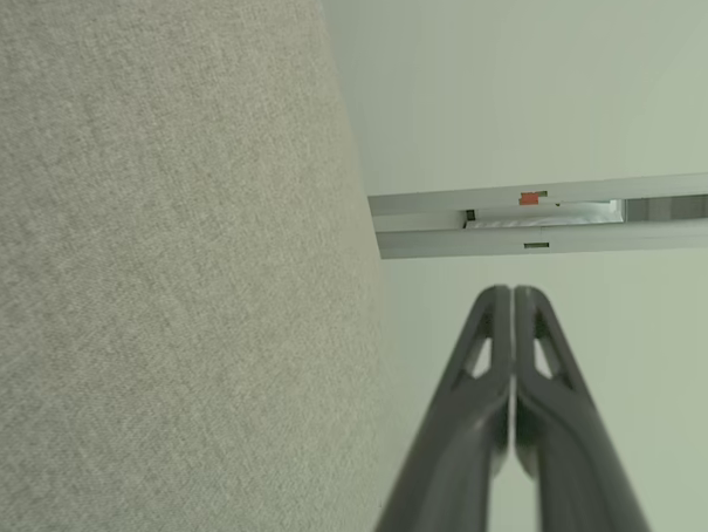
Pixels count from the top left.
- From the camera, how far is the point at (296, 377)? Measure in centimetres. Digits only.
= 31.4
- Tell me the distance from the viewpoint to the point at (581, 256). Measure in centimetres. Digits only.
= 74.1
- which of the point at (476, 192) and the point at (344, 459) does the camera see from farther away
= point at (476, 192)
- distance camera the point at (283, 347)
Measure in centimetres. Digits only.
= 30.2
